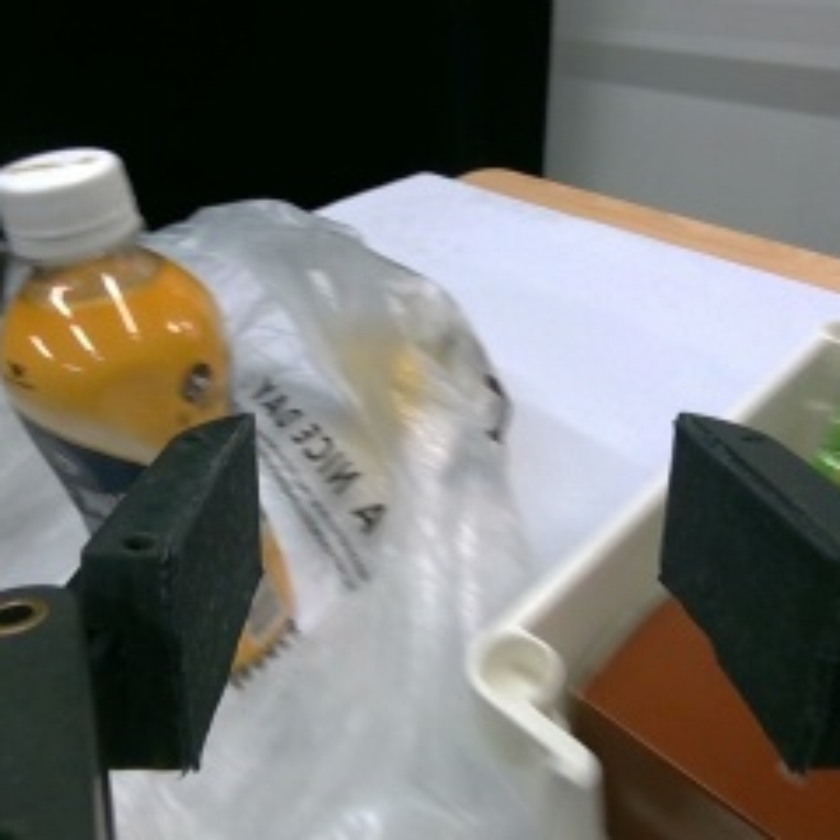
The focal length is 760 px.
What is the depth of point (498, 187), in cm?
64.3
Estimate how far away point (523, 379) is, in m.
0.382
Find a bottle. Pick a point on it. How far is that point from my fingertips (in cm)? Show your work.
Where the fingertips would meet: pixel (461, 464), depth ~ 11.2 cm
Bottle: pixel (110, 351), depth ~ 16.3 cm
Ahead = object depth - fingertip depth = 16.3 - 11.2 = 5.1 cm
Right of the fingertips ~ -7.1 cm
Down from the fingertips ~ -2.1 cm
Distance = sqrt(ahead**2 + right**2 + down**2) = sqrt(5.1**2 + (-7.1)**2 + (-2.1)**2) = 9.0 cm
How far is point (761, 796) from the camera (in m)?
0.155
